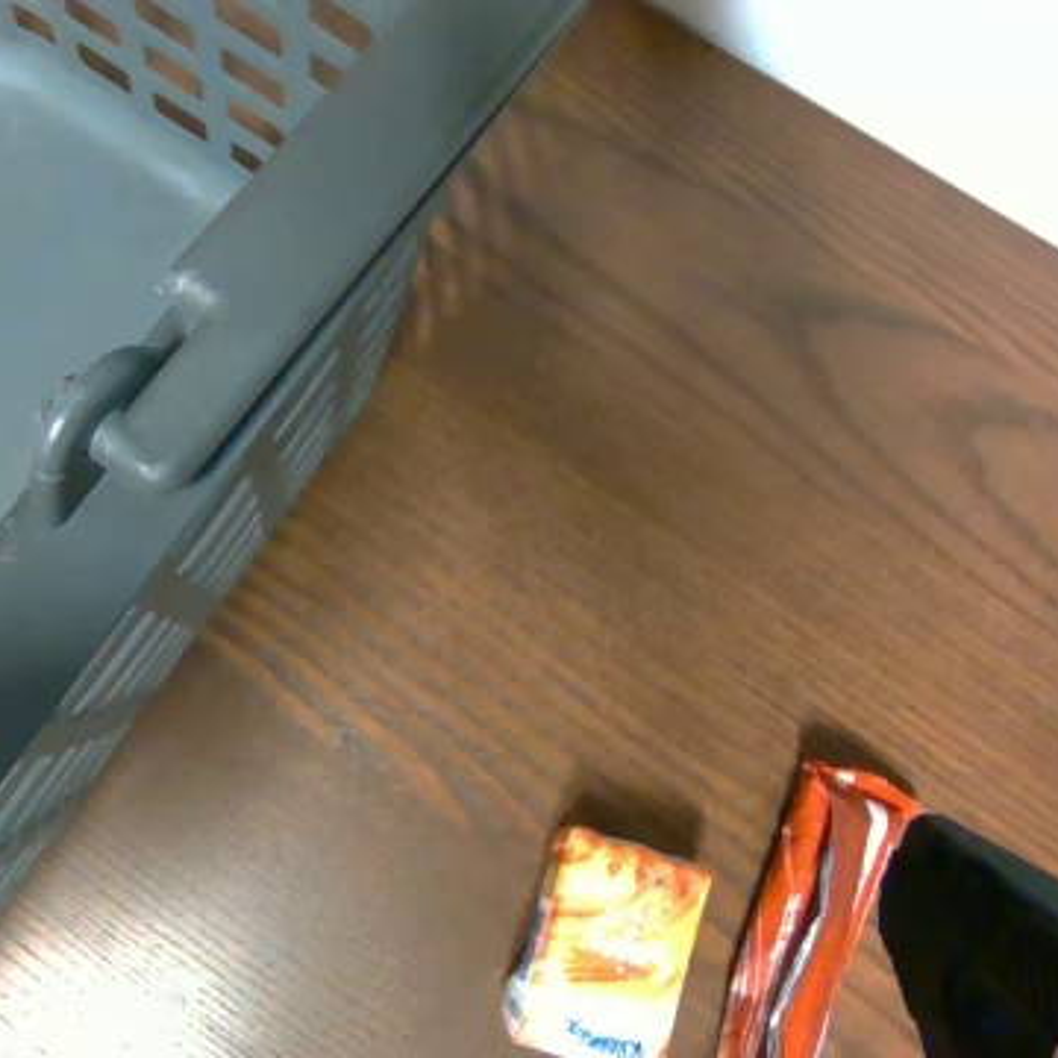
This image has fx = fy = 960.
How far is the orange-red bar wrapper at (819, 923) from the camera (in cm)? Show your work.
Physical span: about 3.7 cm
Endpoints: (759, 902), (859, 938)
Span in pixels = sqrt((859 - 759)^2 + (938 - 902)^2) = 106 px
Depth = focal length * physical span / span in pixels = 960 * 3.7 / 106 = 33.5 cm
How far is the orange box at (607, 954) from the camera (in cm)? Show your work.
Physical span: about 5.2 cm
Endpoints: (536, 932), (682, 977)
Span in pixels = sqrt((682 - 536)^2 + (977 - 932)^2) = 153 px
Depth = focal length * physical span / span in pixels = 960 * 5.2 / 153 = 32.6 cm
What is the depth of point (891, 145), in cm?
42.8
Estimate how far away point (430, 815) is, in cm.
36.0
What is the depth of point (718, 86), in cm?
43.0
